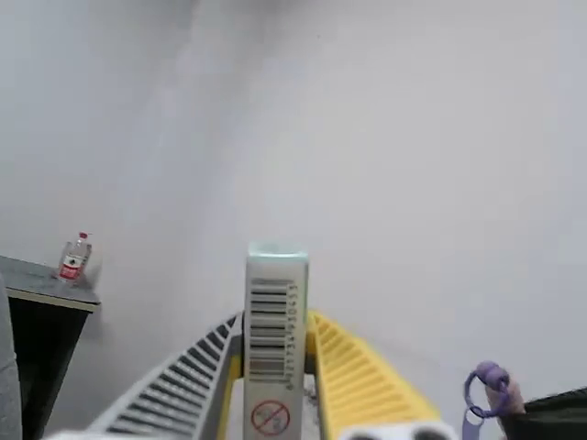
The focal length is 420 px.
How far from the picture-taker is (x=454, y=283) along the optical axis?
32.30 inches

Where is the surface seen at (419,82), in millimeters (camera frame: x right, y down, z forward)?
(346, -339, 1068)

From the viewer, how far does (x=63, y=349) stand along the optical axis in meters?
1.714

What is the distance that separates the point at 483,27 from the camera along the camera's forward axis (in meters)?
0.972

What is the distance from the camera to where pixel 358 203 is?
1.092 metres

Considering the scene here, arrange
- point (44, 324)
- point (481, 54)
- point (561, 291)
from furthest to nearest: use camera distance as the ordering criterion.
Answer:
point (44, 324), point (481, 54), point (561, 291)

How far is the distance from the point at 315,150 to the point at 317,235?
0.934ft

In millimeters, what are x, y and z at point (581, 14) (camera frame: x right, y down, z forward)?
(581, -393, 804)

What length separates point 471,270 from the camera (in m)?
0.802

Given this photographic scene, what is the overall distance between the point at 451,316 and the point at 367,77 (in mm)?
731

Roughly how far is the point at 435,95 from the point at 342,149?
0.291m

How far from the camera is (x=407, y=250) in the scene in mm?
930

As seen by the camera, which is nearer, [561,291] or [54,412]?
[561,291]

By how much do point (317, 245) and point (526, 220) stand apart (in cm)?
53.6

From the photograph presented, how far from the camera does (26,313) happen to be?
1.586 meters

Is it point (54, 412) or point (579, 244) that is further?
point (54, 412)

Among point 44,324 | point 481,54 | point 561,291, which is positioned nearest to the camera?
point 561,291

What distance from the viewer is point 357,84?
124.1 centimetres

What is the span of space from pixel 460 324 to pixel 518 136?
1.264 feet

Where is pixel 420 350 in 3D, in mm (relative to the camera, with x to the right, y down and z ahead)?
(270, 267, 830)

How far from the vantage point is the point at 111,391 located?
1760mm

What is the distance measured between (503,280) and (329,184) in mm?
556

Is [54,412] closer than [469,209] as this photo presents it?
No
